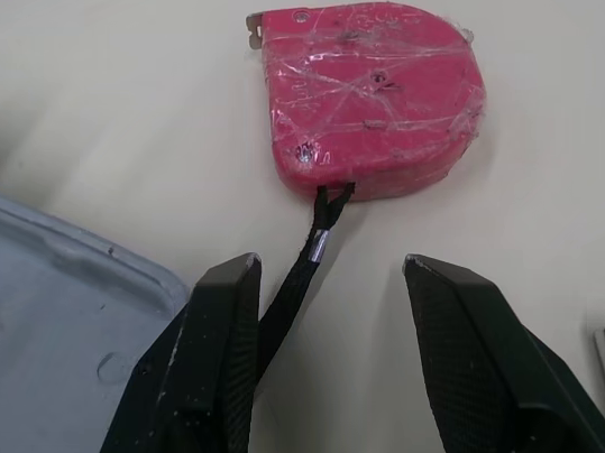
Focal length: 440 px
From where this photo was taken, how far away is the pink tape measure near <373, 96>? That's 11.3 centimeters.
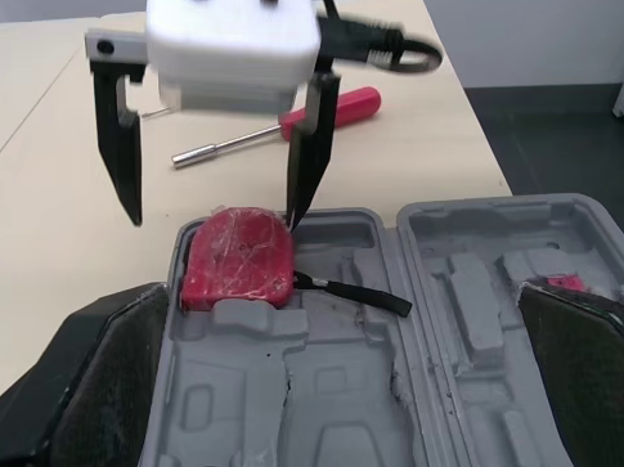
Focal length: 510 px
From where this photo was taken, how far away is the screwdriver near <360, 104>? That's 39.6 centimeters.
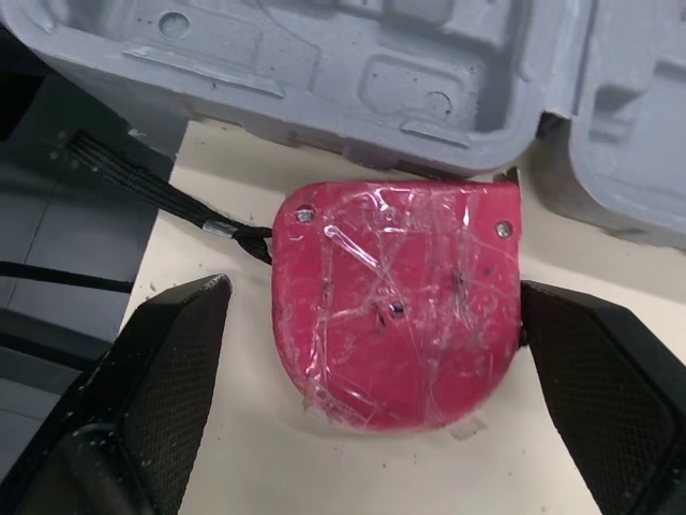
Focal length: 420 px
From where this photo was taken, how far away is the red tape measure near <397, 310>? That's 8.9 centimeters.
